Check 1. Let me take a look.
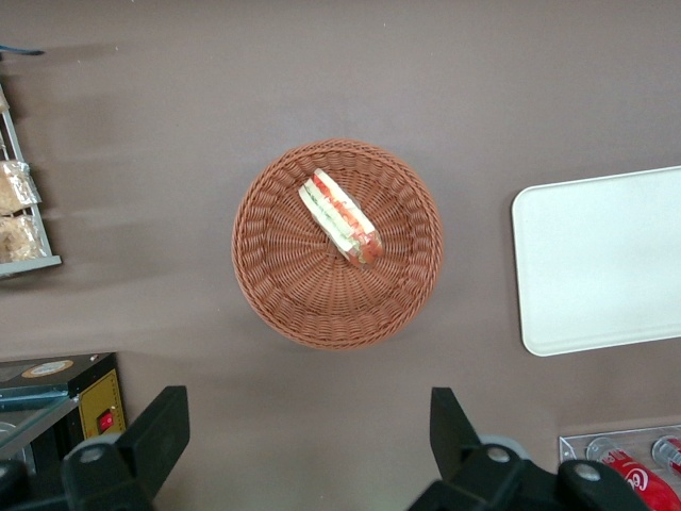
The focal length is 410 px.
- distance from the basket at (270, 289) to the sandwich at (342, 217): 17.3 centimeters
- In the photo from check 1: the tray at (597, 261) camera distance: 63.5 centimeters
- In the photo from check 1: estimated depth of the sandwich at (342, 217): 51.6 centimeters
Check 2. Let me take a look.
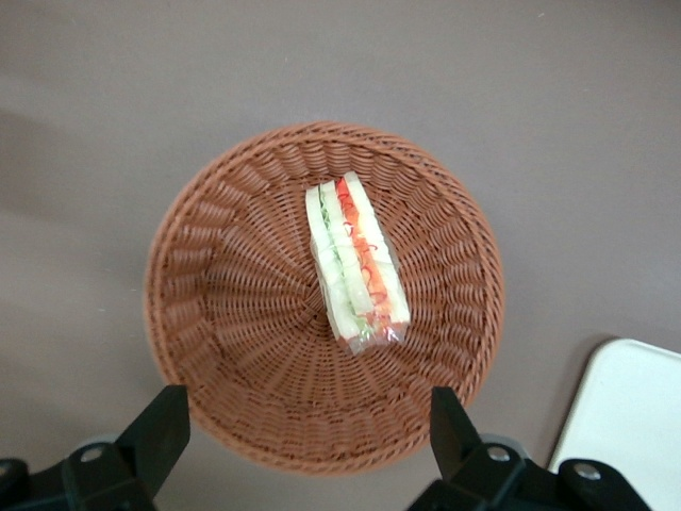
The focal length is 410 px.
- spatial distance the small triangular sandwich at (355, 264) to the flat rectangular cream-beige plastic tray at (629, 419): 34.6 centimeters
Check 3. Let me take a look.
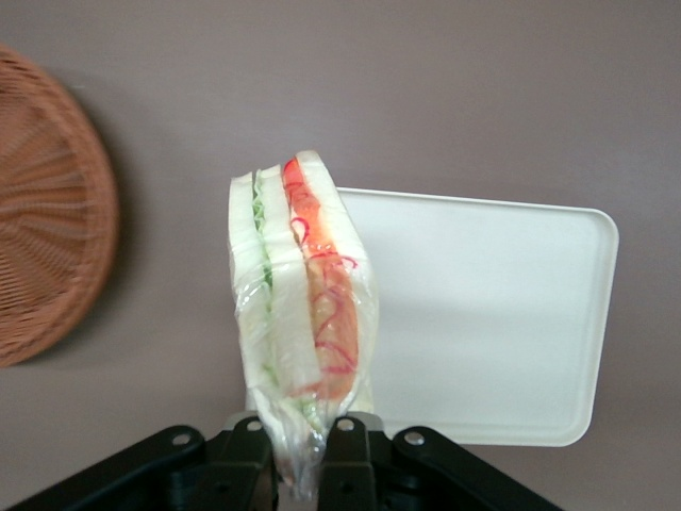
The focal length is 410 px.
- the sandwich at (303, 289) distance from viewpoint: 13.7 centimeters
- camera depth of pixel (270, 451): 10.7 centimeters
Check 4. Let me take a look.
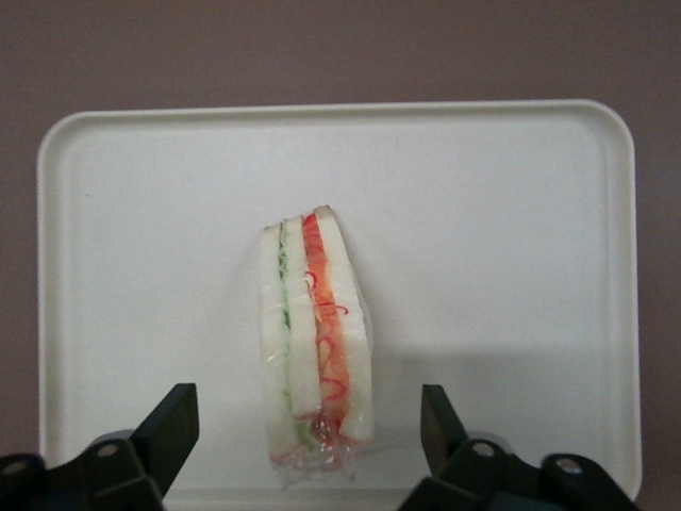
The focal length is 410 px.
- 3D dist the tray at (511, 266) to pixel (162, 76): 26.3 centimeters
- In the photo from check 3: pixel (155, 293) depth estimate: 41.9 centimeters
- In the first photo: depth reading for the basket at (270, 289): 61.4 centimeters
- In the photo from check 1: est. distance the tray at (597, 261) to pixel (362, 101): 43.5 centimeters
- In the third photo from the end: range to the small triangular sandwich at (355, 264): 28.1 centimeters
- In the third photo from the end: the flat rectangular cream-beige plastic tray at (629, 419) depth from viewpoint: 41.2 centimeters
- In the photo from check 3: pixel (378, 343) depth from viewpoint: 43.9 centimeters
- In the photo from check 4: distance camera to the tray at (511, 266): 26.6 centimeters
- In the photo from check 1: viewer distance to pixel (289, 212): 60.9 centimeters
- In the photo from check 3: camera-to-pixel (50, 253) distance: 39.6 centimeters
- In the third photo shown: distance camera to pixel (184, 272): 41.9 centimeters
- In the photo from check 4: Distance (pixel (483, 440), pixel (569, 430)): 19.9 centimeters
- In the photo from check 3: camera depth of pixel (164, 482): 10.0 centimeters
